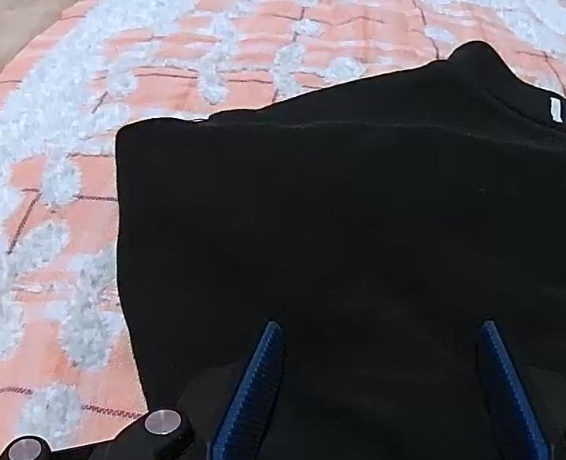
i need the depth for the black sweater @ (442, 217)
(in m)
0.141 metres, roughly.
